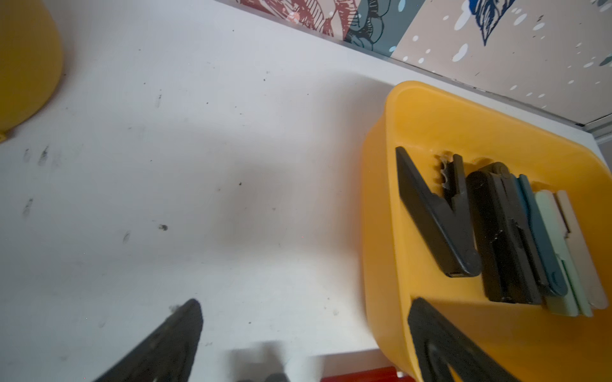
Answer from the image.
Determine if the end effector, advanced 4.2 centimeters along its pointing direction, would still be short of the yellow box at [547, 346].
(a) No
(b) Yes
b
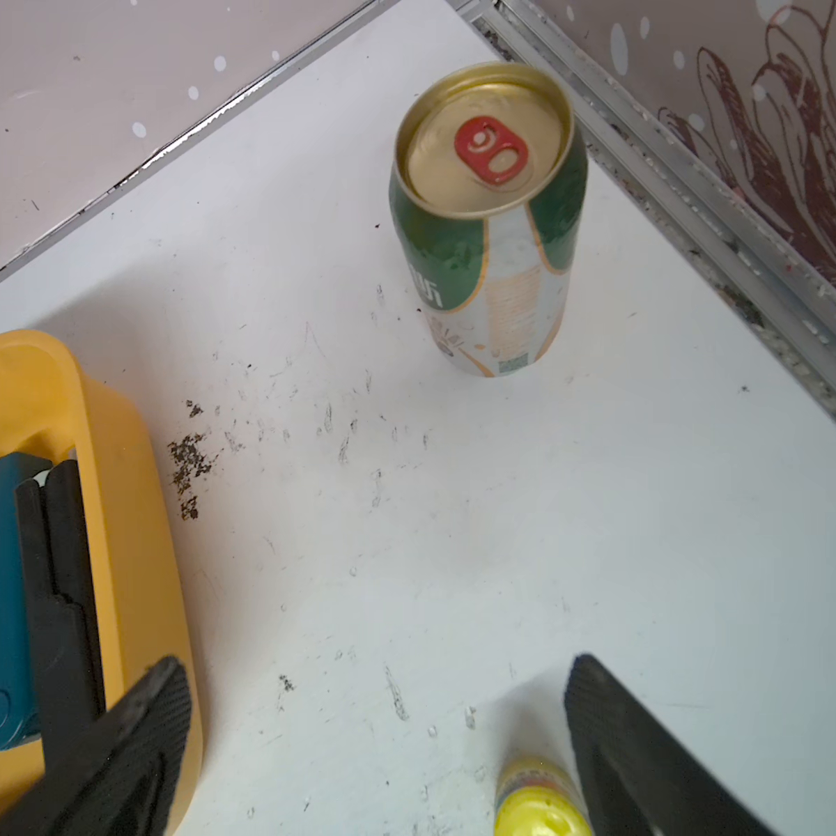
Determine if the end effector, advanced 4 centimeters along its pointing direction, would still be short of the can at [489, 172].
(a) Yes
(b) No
a
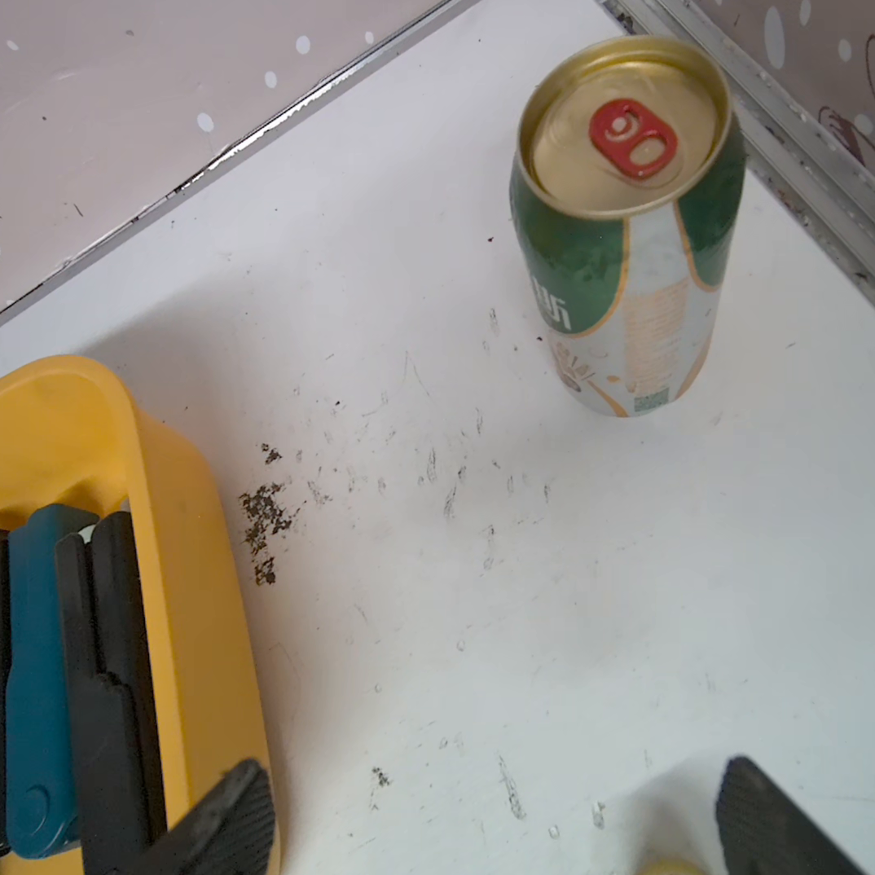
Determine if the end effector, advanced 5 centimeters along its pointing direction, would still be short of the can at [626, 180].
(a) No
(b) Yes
b
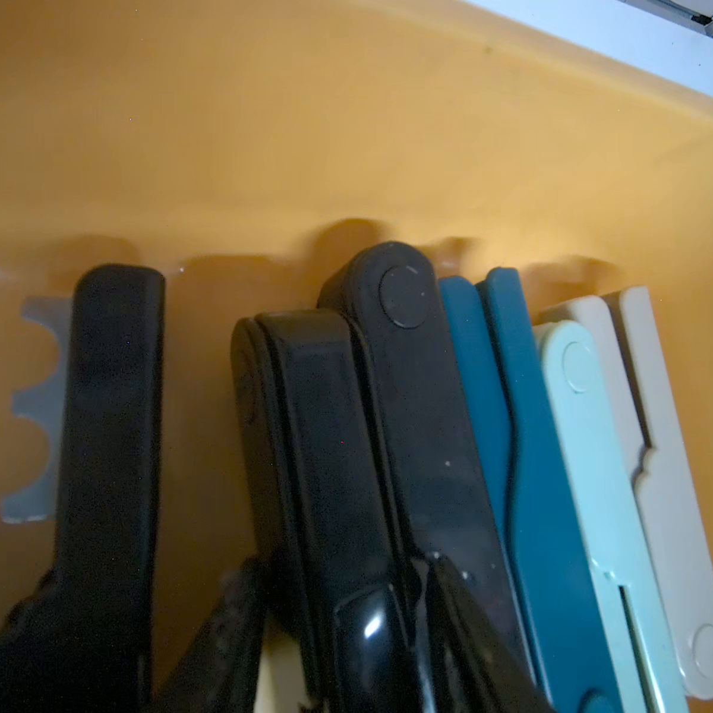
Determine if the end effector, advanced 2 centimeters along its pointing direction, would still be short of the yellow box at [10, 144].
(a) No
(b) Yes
a
